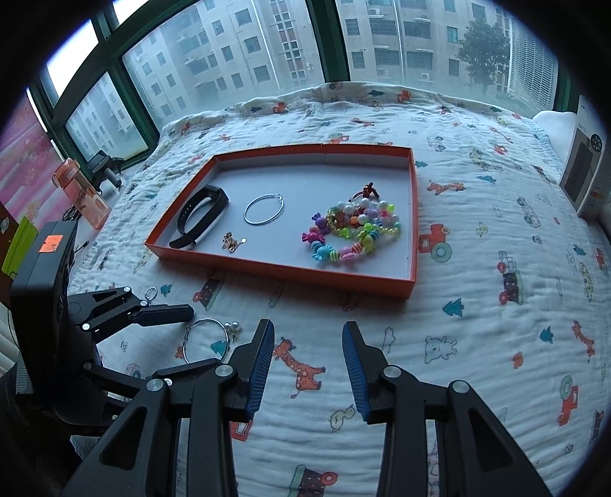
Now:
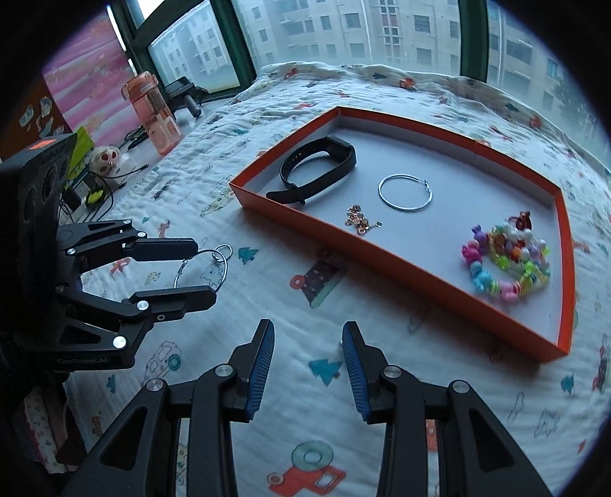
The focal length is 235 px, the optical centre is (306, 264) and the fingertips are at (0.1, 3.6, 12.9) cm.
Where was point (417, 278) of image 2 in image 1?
[270, 270]
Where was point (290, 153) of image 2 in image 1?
[182, 207]
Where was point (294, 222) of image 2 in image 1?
[189, 258]
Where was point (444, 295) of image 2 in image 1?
[292, 275]
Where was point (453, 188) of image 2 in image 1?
[305, 190]
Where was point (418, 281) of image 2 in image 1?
[271, 272]
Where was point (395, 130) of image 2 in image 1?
[261, 159]
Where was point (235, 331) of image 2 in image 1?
[170, 342]
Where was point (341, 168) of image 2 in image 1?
[215, 208]
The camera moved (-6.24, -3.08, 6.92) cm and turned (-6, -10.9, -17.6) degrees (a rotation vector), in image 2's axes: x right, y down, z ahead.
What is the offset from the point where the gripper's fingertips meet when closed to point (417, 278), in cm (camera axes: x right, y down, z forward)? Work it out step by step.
In image 1: (270, 270)
Lens distortion: too large to triangulate
Depth by eye ≈ 12.6 cm
Right of the camera ≈ 6.4 cm
Down from the camera ≈ 0.8 cm
From the fingertips = (right, down, depth) - fingertips = (6.4, 0.8, 12.6) - (0.1, 3.6, 12.9) = (6.3, -2.8, -0.3) cm
Between the fingers? no
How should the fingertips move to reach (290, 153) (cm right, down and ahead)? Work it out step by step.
In image 1: (182, 207)
Lens distortion: too large to triangulate
Depth by eye ≈ 24.0 cm
Right of the camera ≈ -1.8 cm
Down from the camera ≈ -12.4 cm
From the fingertips = (right, down, depth) - fingertips = (-1.8, -12.4, 24.0) - (0.1, 3.6, 12.9) = (-1.9, -16.0, 11.1) cm
Between the fingers? no
